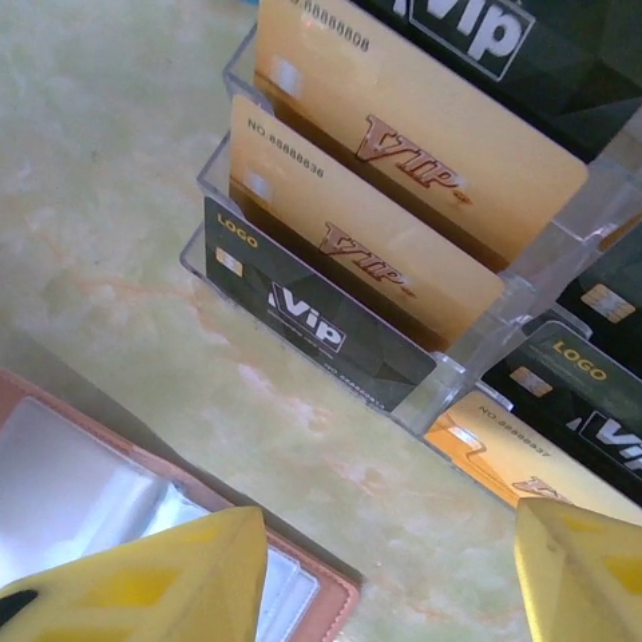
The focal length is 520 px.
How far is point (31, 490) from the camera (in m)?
0.189
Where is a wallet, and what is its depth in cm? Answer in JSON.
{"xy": [50, 488], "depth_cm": 19.0}
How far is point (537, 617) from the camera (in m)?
0.083
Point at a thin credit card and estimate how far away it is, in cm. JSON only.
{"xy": [570, 391], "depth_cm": 14.3}
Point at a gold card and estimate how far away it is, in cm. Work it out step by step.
Position in the image: (404, 270)
Edge pixels: (230, 146), (474, 321)
Span in pixels = sqrt((474 - 230)^2 + (321 - 146)^2) = 300 px
True span ≈ 8.5 cm
Distance from the camera = focal length * true span / span in pixels = 520 * 8.5 / 300 = 14.7 cm
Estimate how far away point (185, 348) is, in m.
0.202
